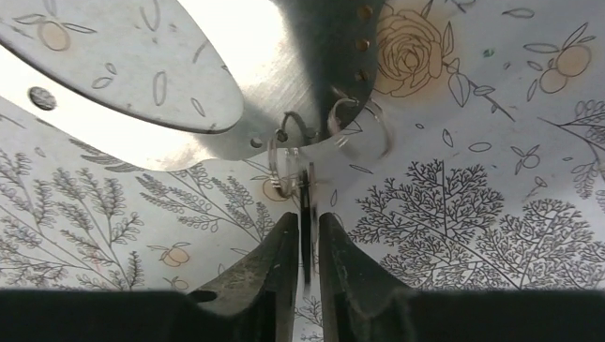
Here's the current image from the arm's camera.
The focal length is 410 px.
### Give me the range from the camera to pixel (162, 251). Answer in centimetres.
Around 18.1 cm.

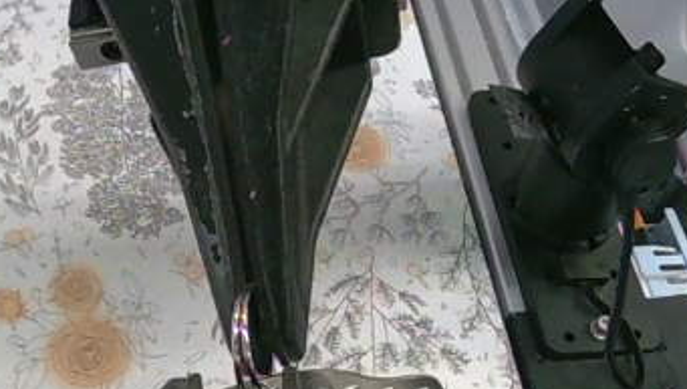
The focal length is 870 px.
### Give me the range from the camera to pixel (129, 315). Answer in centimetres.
Around 46.7 cm.

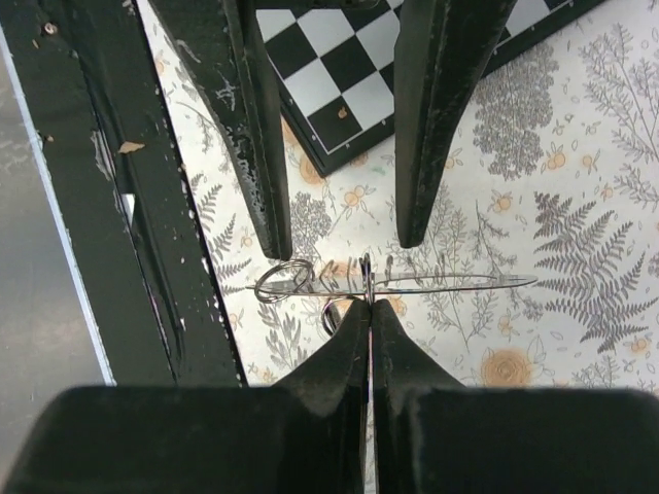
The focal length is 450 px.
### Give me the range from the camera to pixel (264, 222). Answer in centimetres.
Around 12.2 cm.

